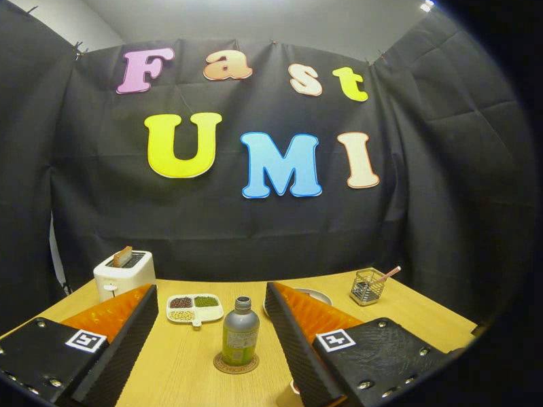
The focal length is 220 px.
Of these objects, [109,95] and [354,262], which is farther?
[354,262]

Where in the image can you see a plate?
(320,297)

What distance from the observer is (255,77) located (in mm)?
878

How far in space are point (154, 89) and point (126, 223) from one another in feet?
2.242

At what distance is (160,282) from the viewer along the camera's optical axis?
686mm

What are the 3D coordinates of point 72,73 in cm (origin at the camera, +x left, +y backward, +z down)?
(95.4, -59.4, -79.7)

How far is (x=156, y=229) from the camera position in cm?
76.9

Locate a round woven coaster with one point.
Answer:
(237,369)

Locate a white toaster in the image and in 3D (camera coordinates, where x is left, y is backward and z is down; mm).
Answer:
(124,272), at (343, -427, 200)

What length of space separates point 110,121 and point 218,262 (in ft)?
2.700

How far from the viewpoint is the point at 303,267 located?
942mm

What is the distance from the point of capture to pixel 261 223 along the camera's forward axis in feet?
2.906

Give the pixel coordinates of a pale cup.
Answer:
[289, 397]

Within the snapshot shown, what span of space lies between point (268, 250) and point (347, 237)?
38.8 centimetres

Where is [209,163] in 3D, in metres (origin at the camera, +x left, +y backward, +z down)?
(0.236, -0.828, -0.180)

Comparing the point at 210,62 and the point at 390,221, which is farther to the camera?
the point at 390,221

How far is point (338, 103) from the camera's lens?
3.233 feet

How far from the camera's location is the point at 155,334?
401mm

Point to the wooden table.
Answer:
[194,388]

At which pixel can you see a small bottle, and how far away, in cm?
(240, 335), 29.8 cm

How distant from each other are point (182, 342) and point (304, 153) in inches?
35.02

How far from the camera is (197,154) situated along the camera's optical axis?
81.4 cm
